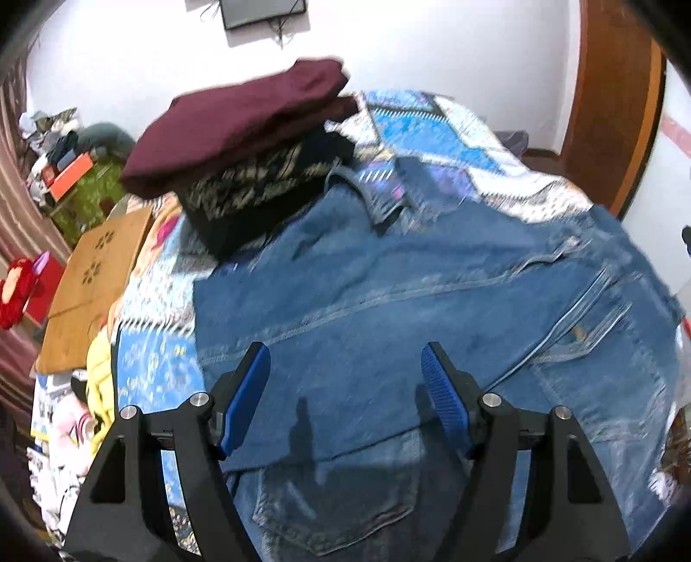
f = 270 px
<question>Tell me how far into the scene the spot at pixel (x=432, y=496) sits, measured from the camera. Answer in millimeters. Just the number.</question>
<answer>105</answer>
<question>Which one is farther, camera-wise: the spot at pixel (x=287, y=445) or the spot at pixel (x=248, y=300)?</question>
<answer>spot at pixel (x=248, y=300)</answer>
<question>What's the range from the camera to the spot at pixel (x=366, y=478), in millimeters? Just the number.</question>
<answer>130</answer>
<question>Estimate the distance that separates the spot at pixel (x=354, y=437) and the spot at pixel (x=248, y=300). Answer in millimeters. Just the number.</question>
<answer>161</answer>
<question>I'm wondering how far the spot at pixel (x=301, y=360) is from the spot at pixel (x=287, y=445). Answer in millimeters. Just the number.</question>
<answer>66</answer>
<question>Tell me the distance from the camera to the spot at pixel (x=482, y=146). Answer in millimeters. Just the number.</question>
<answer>527</answer>
